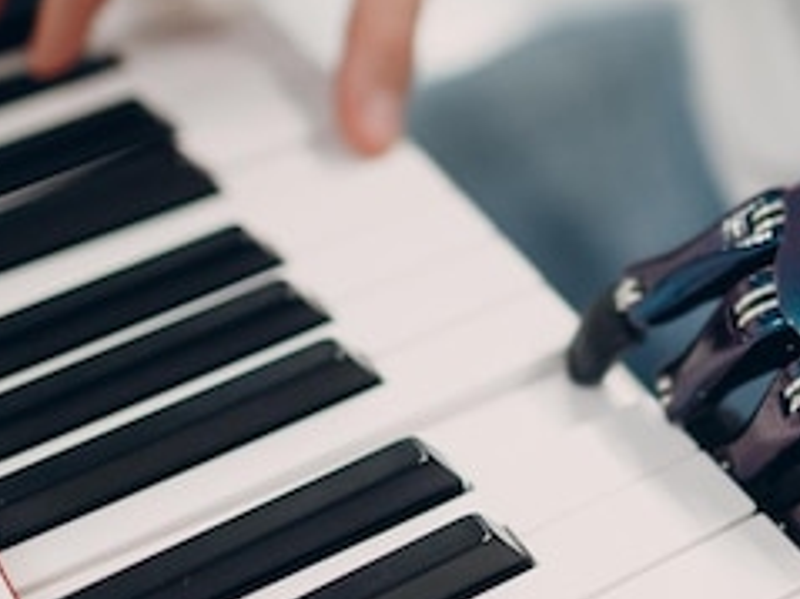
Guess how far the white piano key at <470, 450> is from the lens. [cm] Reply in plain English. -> Looking through the camera, the white piano key at <470, 450> is about 51.5 centimeters away.
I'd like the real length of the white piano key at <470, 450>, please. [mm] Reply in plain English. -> The true length of the white piano key at <470, 450>, not its pixel size, is 145 millimeters.
